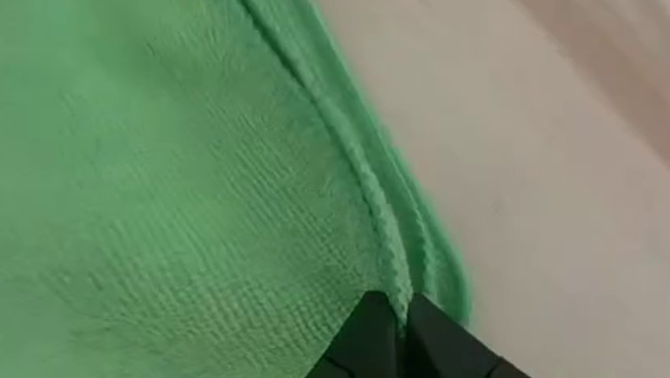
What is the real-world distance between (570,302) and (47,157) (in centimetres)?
14.1

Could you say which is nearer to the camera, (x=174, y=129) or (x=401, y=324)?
(x=401, y=324)

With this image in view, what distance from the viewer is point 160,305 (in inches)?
5.22

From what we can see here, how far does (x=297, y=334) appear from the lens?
12.9 cm

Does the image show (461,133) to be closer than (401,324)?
No

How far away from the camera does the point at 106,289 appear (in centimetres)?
13.4

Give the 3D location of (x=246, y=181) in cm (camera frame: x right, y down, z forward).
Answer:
(-2.3, -0.2, 13.6)

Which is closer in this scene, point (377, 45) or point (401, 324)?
point (401, 324)

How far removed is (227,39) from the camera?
0.465 ft

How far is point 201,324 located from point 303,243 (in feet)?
0.109

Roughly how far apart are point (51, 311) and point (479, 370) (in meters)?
0.114

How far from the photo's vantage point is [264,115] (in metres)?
0.138

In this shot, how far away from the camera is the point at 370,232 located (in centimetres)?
12.8

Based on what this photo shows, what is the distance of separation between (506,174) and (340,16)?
6.0 cm

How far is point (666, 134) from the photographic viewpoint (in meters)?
0.129

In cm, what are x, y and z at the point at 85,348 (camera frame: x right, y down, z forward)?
(-6.4, 4.1, 13.3)

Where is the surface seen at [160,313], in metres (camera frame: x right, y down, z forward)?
(-0.044, 0.032, 0.132)

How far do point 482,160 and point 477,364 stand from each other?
0.072 metres

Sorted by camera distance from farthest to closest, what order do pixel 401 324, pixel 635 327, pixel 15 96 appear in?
1. pixel 15 96
2. pixel 635 327
3. pixel 401 324

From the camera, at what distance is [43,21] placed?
0.481 ft

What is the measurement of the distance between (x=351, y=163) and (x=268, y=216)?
25 mm

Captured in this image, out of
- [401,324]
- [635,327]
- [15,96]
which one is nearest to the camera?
[401,324]

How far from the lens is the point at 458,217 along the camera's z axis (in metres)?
0.131
